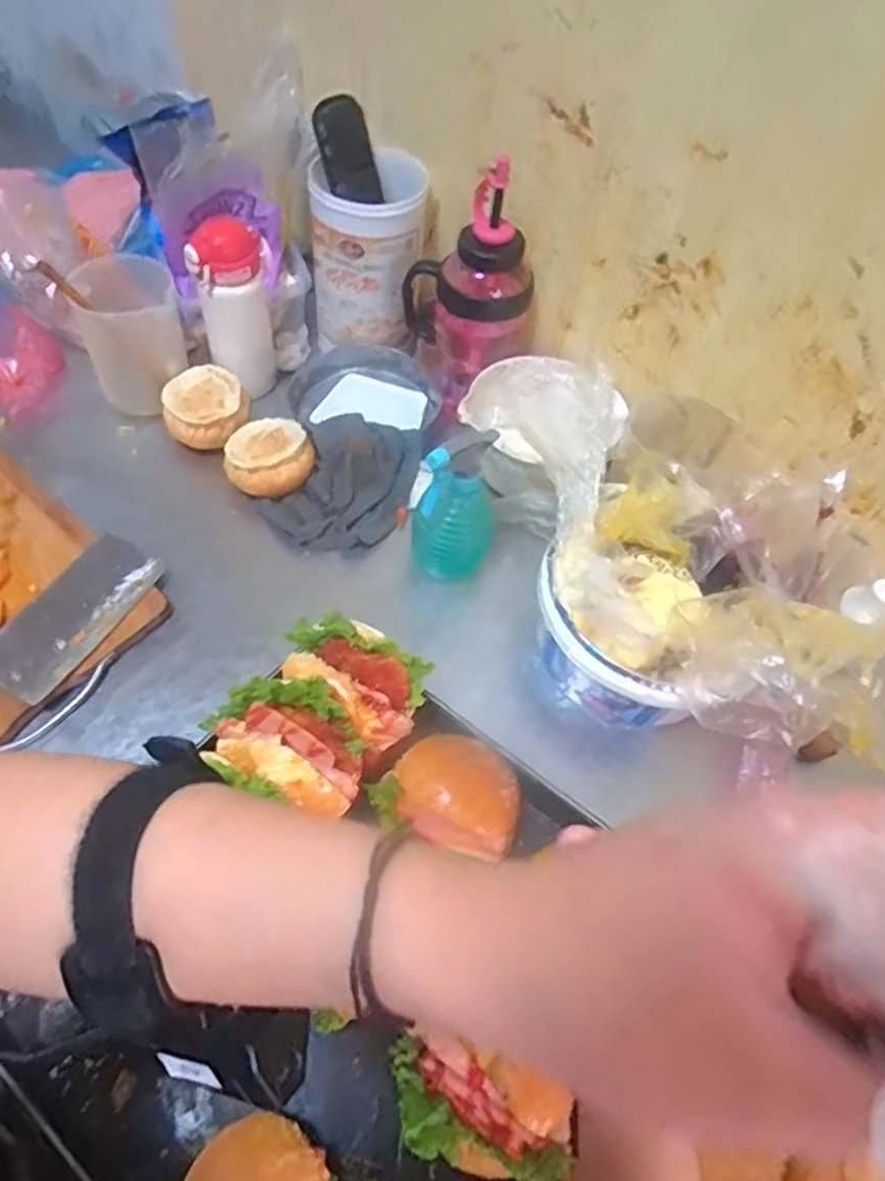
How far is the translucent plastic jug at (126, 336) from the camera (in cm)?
79.7
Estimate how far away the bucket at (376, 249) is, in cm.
80.9
